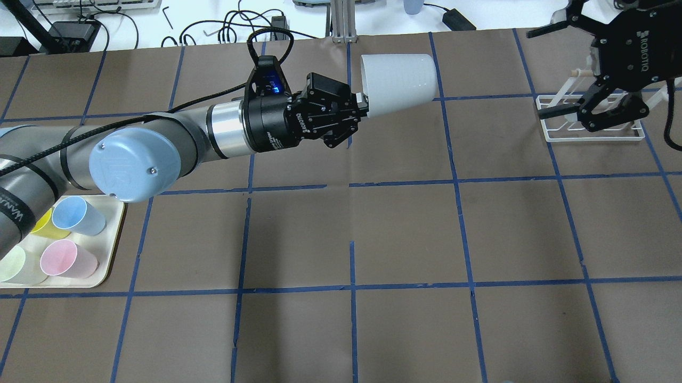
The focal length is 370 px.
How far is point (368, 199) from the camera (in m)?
0.866
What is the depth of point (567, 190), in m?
0.847
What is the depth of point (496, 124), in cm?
93.3
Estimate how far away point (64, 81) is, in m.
1.083
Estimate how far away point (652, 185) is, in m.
0.843
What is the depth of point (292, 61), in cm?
105.2
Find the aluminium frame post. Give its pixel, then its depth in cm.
(343, 21), 99.7 cm
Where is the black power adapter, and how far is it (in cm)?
(454, 19), 115.5 cm
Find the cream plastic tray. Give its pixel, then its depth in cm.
(103, 245), 85.2 cm
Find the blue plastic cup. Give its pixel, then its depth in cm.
(74, 214), 85.0 cm
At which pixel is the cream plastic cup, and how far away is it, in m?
(29, 271), 0.778 m
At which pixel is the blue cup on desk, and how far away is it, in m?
(412, 7), 1.179 m
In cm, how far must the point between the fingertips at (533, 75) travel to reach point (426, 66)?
12.4
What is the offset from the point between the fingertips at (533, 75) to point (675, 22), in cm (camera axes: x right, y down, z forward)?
9.1, -2.5, -8.1
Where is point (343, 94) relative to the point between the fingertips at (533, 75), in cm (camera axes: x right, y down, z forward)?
-21.8, 1.3, 3.4
